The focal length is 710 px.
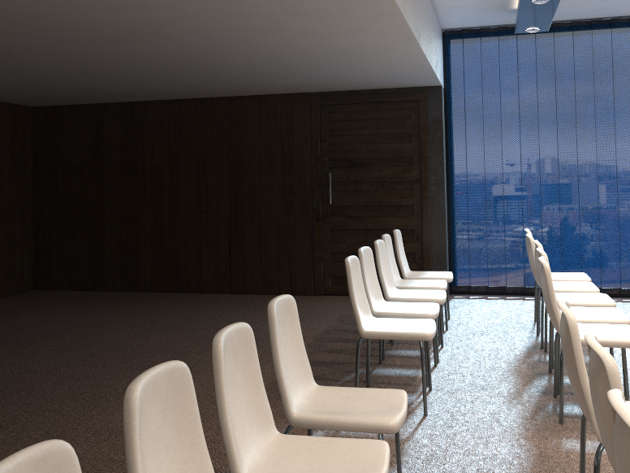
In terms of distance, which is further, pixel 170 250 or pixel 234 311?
pixel 170 250

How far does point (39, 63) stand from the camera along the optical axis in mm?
6073

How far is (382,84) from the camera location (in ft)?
26.0

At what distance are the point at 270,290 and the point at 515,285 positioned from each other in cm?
289

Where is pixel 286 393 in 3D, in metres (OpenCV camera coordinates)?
(-0.11, 0.61, 2.89)

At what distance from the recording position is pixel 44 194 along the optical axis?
949 centimetres

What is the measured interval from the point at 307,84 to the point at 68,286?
430 centimetres

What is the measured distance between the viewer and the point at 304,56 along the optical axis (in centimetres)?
600

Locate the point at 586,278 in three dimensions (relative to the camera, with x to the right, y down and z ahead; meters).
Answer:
(2.40, 0.36, 6.42)

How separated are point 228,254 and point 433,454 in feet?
18.1

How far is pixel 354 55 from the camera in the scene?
602 cm

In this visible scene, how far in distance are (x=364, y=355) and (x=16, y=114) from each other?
598 centimetres

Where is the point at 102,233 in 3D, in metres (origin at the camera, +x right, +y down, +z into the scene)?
(-2.77, -0.04, 9.32)

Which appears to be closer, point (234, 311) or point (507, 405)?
point (507, 405)

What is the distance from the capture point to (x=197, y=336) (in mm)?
6605

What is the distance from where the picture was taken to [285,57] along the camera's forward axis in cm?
602

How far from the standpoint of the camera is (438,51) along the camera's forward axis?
773 centimetres

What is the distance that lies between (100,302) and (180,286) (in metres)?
1.04

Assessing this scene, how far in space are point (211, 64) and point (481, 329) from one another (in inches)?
136

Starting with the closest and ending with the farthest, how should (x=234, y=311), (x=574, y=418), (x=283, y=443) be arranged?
1. (x=283, y=443)
2. (x=574, y=418)
3. (x=234, y=311)

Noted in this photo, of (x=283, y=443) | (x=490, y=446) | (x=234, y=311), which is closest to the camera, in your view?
(x=283, y=443)

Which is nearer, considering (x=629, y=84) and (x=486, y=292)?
(x=629, y=84)

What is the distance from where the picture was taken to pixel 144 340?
648 cm
